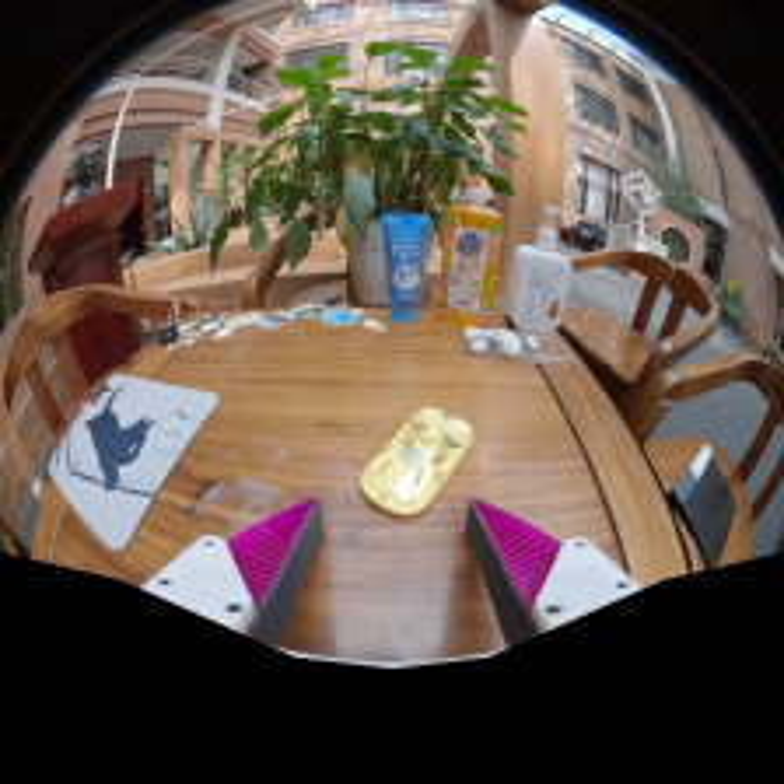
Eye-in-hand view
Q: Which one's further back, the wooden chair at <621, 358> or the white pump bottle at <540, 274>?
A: wooden chair
